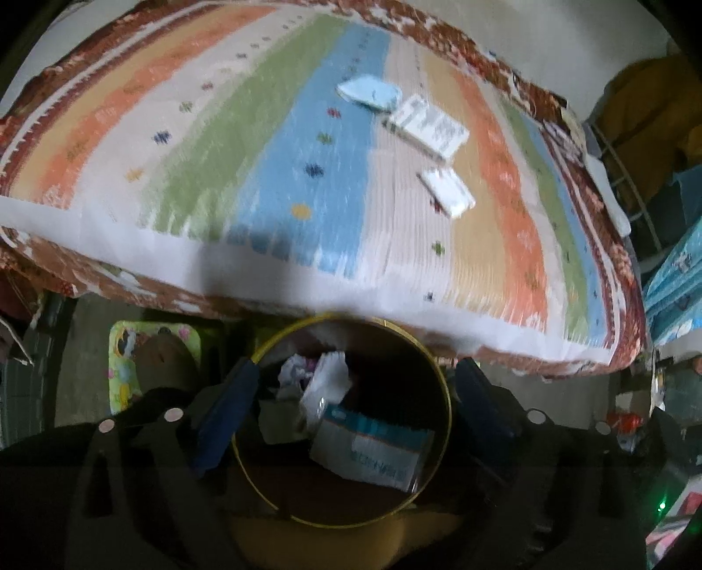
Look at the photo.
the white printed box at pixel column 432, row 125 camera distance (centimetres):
31
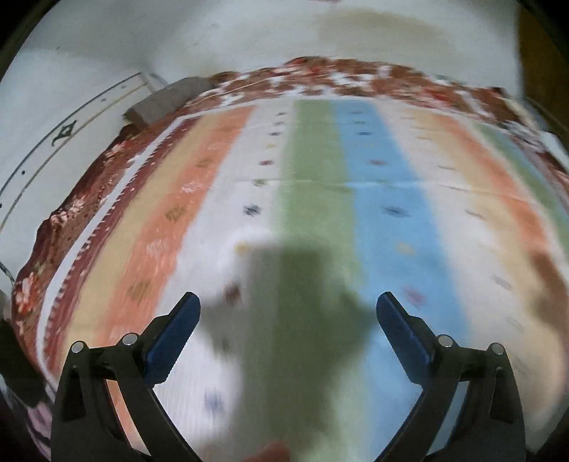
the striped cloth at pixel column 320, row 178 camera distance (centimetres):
32
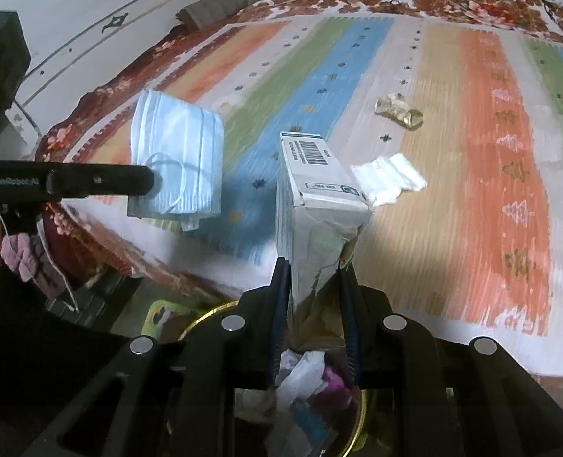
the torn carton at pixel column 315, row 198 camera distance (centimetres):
9
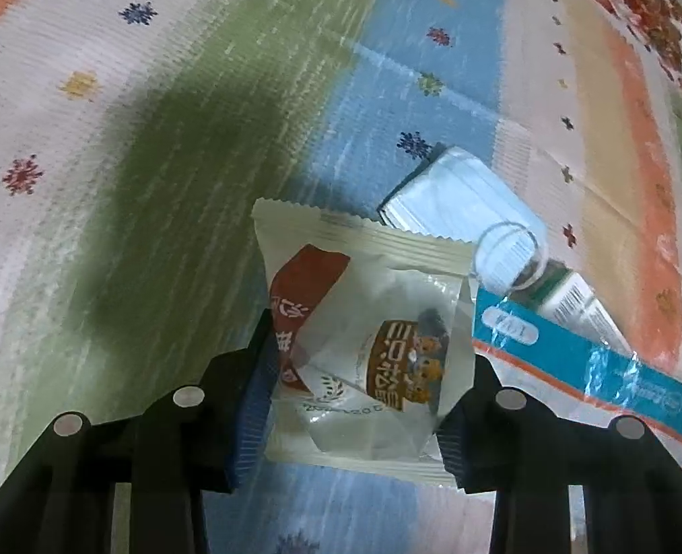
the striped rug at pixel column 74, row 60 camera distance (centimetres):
17
